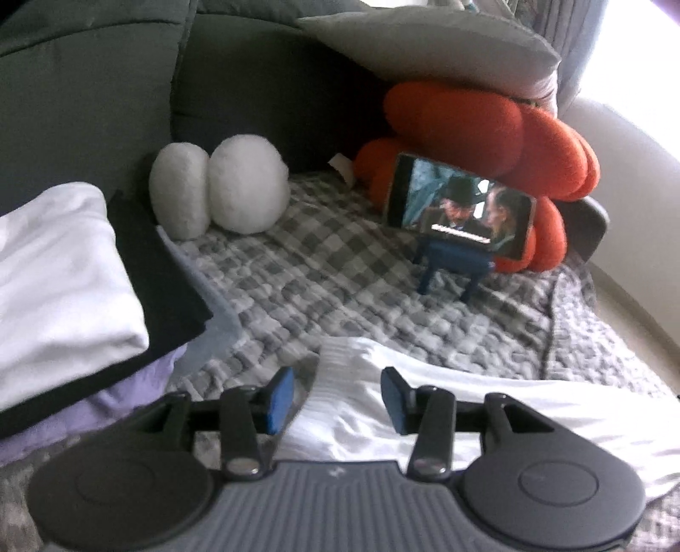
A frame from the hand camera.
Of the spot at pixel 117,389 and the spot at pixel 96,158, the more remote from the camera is the spot at pixel 96,158.
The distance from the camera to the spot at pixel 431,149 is 375 mm.
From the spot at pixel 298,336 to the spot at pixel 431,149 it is 301 mm.
